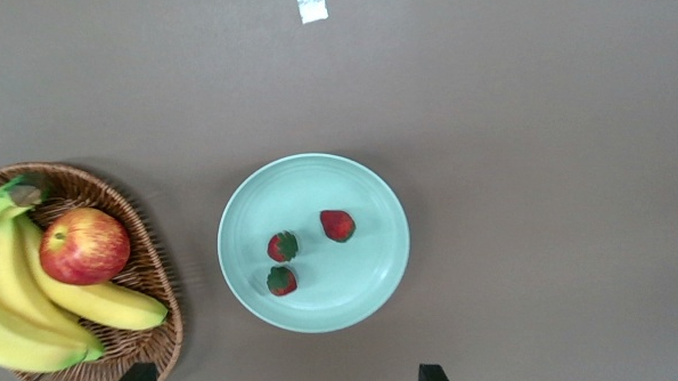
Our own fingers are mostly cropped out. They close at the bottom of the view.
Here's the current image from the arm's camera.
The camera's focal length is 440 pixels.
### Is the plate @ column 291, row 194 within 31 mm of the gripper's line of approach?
No

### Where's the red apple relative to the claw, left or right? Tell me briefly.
Left, judging by the image.

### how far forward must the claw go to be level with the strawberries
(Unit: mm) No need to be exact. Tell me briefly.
Close to 295 mm.

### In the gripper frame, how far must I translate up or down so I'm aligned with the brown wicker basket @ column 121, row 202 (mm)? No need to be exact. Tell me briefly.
Looks like 43 mm up.

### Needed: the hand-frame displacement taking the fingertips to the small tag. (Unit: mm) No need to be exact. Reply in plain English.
6 mm to the right, 229 mm up and 271 mm forward from the fingertips.

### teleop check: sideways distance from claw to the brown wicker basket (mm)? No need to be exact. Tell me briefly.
179 mm to the left, roughly.

